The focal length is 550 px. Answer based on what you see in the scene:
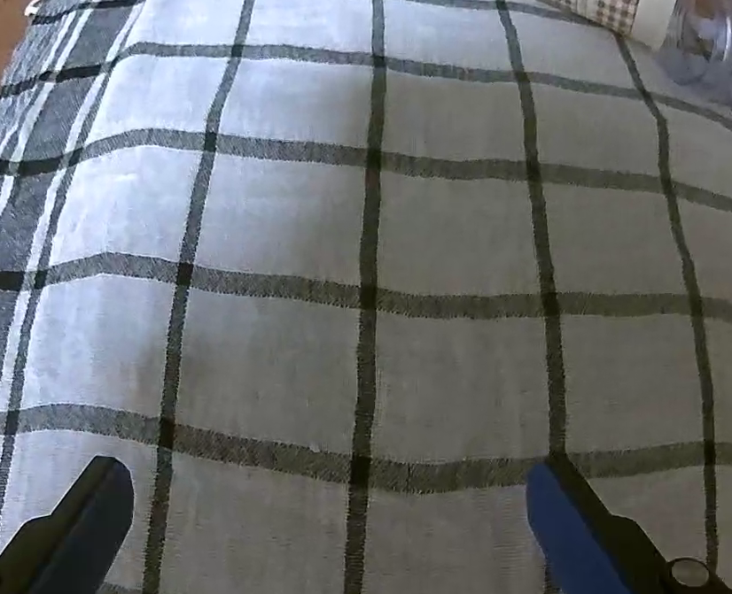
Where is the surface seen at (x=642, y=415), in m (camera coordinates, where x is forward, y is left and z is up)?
(0.159, -0.091, -0.038)

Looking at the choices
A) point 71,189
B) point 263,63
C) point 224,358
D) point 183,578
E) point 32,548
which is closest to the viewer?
point 32,548

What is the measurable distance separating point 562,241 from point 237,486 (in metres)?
0.13

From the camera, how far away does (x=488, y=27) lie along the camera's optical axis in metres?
0.23

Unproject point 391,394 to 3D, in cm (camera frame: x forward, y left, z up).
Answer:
(16.0, -0.8, -2.9)

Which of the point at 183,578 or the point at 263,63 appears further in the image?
the point at 263,63

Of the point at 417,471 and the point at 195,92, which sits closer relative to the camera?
the point at 417,471

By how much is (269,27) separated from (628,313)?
18.8 centimetres

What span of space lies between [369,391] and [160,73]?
15.7 cm

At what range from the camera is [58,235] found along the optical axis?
0.18 meters

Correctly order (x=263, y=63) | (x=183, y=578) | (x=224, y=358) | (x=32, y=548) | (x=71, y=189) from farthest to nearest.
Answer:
(x=263, y=63) > (x=71, y=189) > (x=224, y=358) > (x=183, y=578) > (x=32, y=548)

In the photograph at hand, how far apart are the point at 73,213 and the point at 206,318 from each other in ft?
0.23

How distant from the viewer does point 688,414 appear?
0.16 meters

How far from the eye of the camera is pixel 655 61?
22.3cm

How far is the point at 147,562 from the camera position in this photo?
0.14m

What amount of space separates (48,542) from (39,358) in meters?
0.11

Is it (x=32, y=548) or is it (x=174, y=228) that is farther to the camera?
(x=174, y=228)

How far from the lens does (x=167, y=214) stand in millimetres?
180

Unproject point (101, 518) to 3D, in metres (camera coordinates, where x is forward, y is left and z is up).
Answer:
(0.085, 0.048, -0.040)

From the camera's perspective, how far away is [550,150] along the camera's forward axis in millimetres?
196

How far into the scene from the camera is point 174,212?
0.592 ft

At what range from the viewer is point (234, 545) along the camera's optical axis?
141 mm

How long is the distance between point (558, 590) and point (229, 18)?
0.853 ft
